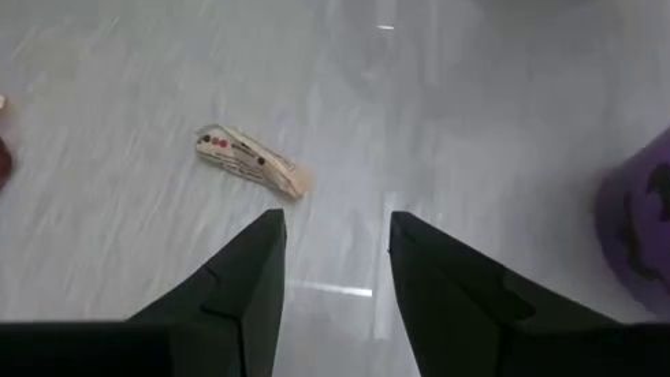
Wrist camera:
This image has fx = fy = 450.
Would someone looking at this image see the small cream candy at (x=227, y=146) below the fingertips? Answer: no
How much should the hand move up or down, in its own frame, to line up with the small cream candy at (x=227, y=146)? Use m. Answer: down by 0.036 m
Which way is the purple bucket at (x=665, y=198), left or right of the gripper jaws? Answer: right
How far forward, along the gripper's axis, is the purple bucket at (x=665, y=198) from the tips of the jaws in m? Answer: 0.094 m
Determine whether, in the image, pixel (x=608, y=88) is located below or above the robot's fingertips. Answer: above
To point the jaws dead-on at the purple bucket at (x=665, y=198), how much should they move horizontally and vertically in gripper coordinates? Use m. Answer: right by 0.164 m, down by 0.037 m
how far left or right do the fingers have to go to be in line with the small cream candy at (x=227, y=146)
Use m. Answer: left by 0.054 m
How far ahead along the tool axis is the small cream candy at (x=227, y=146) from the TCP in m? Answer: 0.163 m
